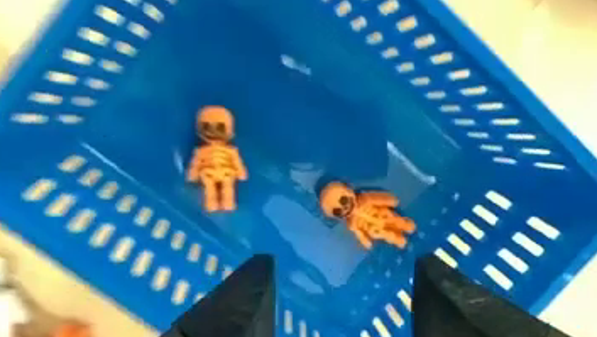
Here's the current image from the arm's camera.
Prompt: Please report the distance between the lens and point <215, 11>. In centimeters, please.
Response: 18.7 cm

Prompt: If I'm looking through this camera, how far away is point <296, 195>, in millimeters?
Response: 203 mm

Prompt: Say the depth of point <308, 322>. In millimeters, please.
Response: 205 mm

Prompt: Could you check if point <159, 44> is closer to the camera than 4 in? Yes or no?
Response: no

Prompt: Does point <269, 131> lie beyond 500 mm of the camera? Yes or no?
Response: no

